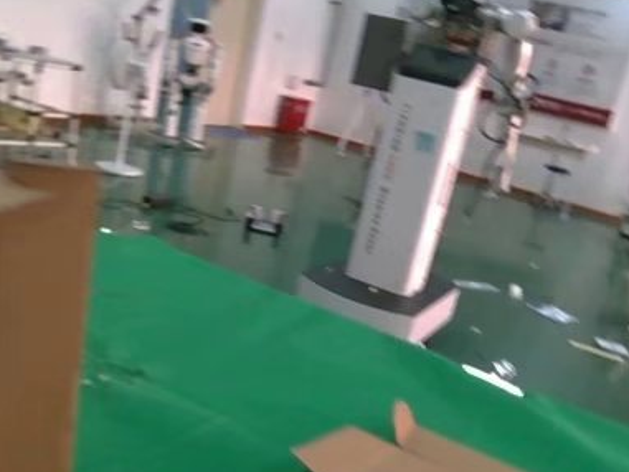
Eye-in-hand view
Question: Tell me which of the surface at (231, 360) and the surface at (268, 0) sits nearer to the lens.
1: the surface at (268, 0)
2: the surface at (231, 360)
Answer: 2

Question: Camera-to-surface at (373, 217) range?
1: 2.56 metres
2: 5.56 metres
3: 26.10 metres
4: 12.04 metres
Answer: 1

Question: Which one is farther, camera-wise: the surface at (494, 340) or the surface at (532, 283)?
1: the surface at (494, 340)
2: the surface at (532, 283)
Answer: 2

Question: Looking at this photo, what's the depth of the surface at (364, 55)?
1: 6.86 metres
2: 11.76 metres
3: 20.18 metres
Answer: 1

